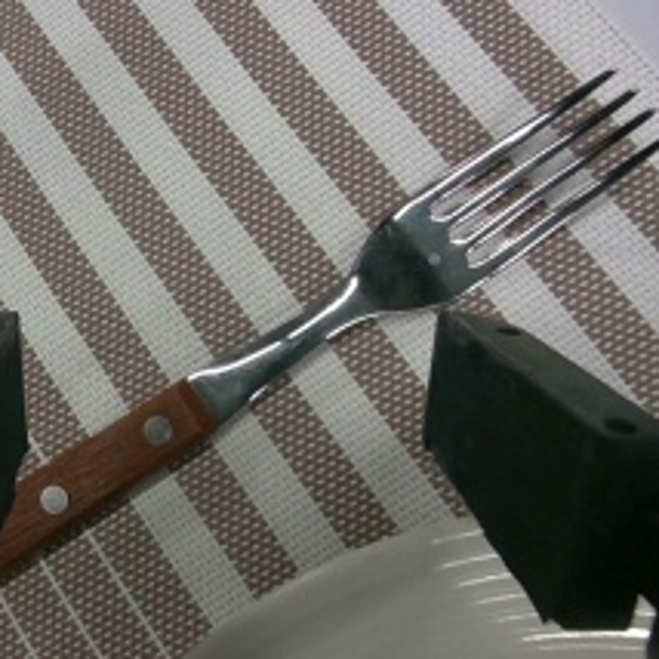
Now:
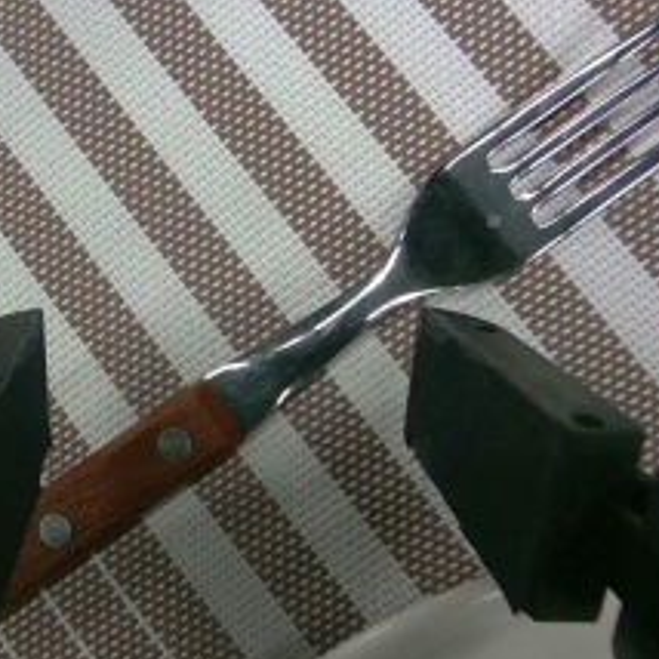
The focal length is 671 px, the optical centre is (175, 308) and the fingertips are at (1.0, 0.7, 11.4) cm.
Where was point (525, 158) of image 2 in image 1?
[461, 209]
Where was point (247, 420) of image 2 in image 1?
[221, 413]
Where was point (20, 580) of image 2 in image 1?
[19, 544]
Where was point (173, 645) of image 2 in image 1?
[150, 613]
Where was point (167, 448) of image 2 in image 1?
[152, 432]
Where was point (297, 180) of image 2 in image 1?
[272, 219]
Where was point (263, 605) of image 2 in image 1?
[229, 580]
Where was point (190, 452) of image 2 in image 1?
[171, 437]
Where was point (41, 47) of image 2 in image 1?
[60, 94]
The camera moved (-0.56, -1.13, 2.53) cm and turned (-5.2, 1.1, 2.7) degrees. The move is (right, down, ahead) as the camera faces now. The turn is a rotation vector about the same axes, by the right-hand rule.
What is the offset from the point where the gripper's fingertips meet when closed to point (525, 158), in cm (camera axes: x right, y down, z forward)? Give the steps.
Match in image 1: (461, 209)
Lens distortion: small
Without the rotation = (461, 209) rotated by (5.2, -1.1, -2.7) degrees = (445, 134)
Parallax in x = 445 − 525 = -80 px
Pixels from centre = 445 − 175 = 270 px
Depth = (focal length × move right − pixels from centre × move ahead) ÷ parallax = (671 × (-0.56) − 270 × 2.53) ÷ (-80) = (-375.76 − 683.1) ÷ (-80) = -1058.86 ÷ (-80) = 13.2 cm
Right of the camera = (x − centre x) × depth ÷ focal length = (525 − 175) × 13.2 ÷ 671 = 6.9 cm
Down from the camera = (y − centre y) × depth ÷ focal length = (158 − 308) × 13.2 ÷ 671 = -3.0 cm
Offset = (right, down, depth) − fingertips = (6.9, -3.0, 13.2) − (1.0, 0.7, 11.4) = (5.9, -3.7, 1.8) cm
Between the fingers? no
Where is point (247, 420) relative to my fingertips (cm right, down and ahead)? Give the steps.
Match in image 1: (221, 413)
Lens distortion: small
Without the rotation = (221, 413) rotated by (5.2, -1.1, -2.7) degrees = (211, 349)
Parallax in y = 349 − 420 = -71 px
Pixels from centre = 349 − 308 = 41 px
Depth = (focal length × move down − pixels from centre × move ahead) ÷ parallax = (671 × (-1.13) − 41 × 2.53) ÷ (-71) = (-758.23 − 103.73) ÷ (-71) = -861.96 ÷ (-71) = 12.1 cm
Right of the camera = (x − centre x) × depth ÷ focal length = (247 − 175) × 12.1 ÷ 671 = 1.3 cm
Down from the camera = (y − centre y) × depth ÷ focal length = (420 − 308) × 12.1 ÷ 671 = 2.0 cm
Offset = (right, down, depth) − fingertips = (1.3, 2.0, 12.1) − (1.0, 0.7, 11.4) = (0.3, 1.3, 0.7) cm
Between the fingers? maybe
